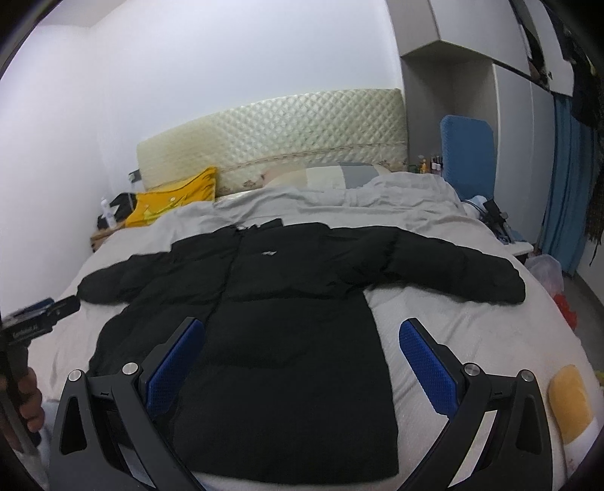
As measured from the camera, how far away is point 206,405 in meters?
0.230

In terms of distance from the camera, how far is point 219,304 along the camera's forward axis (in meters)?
0.432

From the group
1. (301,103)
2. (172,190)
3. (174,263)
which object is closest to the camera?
(174,263)

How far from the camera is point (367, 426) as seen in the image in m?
0.200

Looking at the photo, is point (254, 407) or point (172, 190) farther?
point (172, 190)

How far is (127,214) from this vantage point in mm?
1275

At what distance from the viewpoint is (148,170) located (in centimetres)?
124.9

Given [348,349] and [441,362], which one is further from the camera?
[348,349]

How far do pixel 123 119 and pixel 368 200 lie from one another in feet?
5.733

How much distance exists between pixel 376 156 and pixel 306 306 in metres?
1.113

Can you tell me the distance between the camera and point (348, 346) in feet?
1.053

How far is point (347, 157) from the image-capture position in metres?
1.220

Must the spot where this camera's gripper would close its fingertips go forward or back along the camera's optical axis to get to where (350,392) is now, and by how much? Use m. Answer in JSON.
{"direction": "forward", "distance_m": 0.117}

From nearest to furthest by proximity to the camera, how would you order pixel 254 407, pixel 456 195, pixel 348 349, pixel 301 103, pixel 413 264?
pixel 254 407, pixel 348 349, pixel 413 264, pixel 456 195, pixel 301 103

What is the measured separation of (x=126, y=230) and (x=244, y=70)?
1.141 m

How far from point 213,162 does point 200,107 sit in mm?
389

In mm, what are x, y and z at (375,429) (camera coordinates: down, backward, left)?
(202, -195, -86)

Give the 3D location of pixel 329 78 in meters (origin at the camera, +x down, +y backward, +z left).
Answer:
(-0.999, -1.056, -0.170)

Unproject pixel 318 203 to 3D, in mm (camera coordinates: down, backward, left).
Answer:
(-175, -824, -64)

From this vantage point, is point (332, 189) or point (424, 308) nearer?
point (424, 308)

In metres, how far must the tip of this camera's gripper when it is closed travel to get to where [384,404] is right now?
0.202

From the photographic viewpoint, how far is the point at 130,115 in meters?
1.100

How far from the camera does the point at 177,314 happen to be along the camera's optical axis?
0.407 m

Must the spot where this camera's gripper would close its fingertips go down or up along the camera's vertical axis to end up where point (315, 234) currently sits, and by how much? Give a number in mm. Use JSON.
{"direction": "up", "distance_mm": 79}

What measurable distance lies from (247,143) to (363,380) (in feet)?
4.220

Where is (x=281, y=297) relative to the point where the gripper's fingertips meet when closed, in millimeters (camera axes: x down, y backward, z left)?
(51, -305, 37)

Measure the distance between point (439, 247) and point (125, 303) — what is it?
814mm
